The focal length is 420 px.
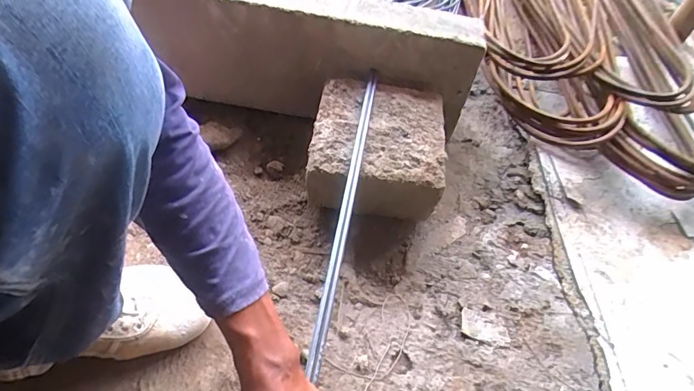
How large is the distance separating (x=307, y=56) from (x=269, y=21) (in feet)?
0.255

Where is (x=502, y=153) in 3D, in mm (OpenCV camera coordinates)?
(294, -79, 796)

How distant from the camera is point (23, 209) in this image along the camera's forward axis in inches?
6.58

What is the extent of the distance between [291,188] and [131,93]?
1.721 feet

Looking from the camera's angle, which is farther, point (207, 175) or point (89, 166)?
point (207, 175)

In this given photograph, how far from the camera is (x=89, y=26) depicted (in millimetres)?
154

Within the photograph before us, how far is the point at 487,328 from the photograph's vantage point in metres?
0.567

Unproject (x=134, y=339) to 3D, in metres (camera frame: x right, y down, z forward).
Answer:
(-0.227, 0.154, 0.450)

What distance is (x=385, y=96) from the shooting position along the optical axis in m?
0.666

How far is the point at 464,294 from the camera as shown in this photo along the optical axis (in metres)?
0.606

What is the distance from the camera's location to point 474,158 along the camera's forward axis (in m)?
0.782

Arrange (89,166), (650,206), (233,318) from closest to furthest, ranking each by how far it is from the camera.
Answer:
(89,166)
(233,318)
(650,206)

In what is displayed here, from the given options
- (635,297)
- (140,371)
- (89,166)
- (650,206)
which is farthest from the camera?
(650,206)

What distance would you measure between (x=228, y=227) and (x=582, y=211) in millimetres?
584

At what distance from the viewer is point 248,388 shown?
13.98 inches

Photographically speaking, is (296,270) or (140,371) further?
(296,270)

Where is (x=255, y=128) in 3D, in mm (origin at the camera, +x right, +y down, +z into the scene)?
(-165, -121, 763)

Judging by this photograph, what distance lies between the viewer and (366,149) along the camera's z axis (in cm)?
60.8

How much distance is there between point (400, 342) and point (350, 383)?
3.49 inches

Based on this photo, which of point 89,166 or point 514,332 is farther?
point 514,332

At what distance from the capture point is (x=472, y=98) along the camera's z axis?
35.39 inches

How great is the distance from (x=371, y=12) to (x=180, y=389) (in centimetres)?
60.0

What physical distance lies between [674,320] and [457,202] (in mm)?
338
